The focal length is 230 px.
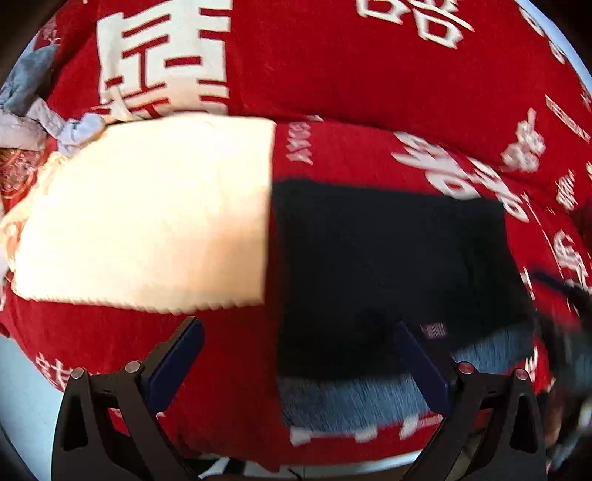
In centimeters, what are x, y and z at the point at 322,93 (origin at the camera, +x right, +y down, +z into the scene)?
(4.2, -27.6, 32.4)

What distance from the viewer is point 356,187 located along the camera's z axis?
191 millimetres

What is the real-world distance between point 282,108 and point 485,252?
38.4 cm

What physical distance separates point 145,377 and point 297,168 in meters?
0.287

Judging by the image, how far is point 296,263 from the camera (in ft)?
0.514

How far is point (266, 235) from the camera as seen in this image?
235mm

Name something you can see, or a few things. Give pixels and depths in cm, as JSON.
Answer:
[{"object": "small label", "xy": [432, 330], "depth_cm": 13.2}, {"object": "cream cloth", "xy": [148, 222], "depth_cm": 23.0}]

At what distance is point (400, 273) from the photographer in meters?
0.152

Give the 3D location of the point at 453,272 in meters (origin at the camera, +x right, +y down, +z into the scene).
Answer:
(0.127, 0.016, 0.154)

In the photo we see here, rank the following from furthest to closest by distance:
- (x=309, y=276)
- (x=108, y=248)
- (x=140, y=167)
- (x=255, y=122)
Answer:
(x=255, y=122)
(x=140, y=167)
(x=108, y=248)
(x=309, y=276)

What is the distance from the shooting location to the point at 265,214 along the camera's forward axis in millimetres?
247

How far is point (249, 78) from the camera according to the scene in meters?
0.312

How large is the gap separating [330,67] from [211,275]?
359 millimetres

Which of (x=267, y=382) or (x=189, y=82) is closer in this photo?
(x=267, y=382)

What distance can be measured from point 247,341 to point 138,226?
0.622 feet

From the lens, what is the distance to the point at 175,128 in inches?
12.61

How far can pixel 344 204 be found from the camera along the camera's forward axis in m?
0.180

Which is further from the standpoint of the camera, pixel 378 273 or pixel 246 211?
pixel 246 211
